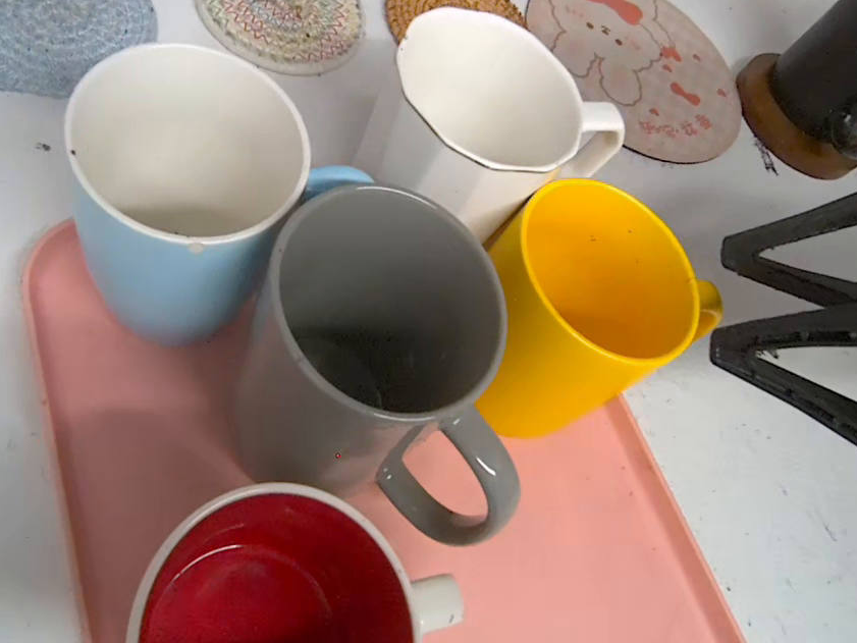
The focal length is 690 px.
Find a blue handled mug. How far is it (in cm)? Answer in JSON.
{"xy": [182, 127], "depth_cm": 28.3}
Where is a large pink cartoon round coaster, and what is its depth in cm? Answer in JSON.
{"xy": [638, 56], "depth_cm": 51.6}
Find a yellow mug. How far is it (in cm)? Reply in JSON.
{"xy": [610, 302], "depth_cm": 30.8}
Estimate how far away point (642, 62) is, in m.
0.515
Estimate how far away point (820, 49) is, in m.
0.492
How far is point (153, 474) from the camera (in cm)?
28.5
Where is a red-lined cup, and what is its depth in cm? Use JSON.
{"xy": [284, 617], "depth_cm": 26.9}
